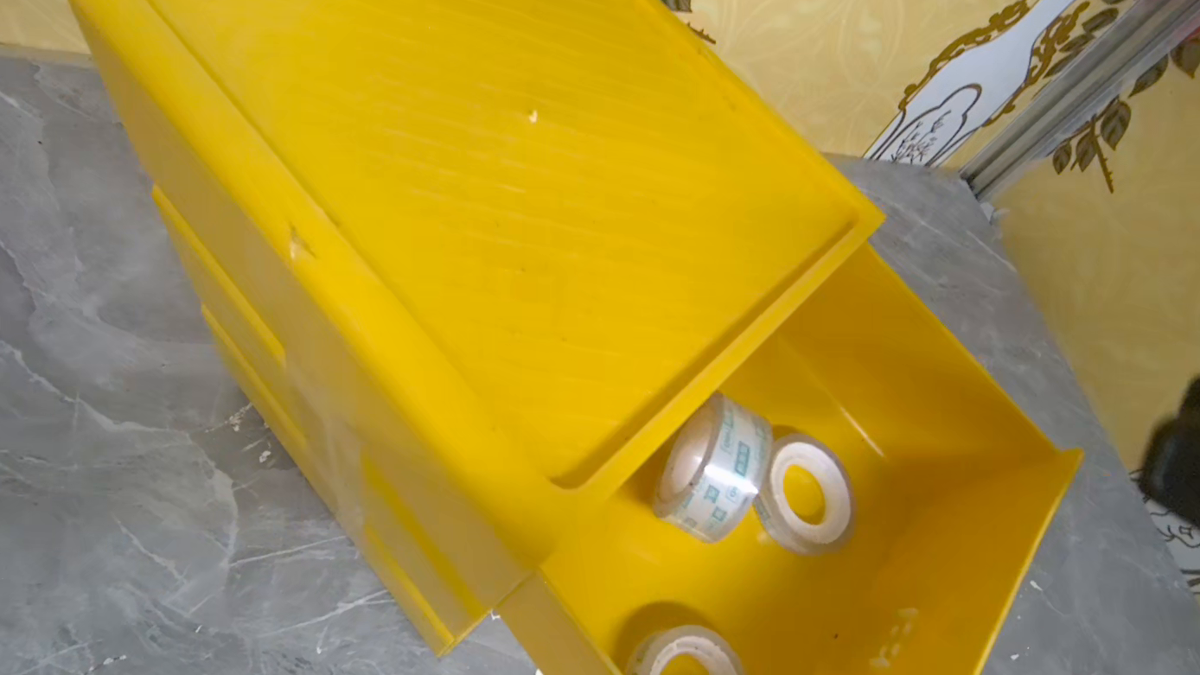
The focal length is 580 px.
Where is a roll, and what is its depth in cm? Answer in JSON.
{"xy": [719, 450], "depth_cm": 19.4}
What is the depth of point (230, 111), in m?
0.154
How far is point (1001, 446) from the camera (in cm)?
22.8
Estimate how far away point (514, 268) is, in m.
0.164
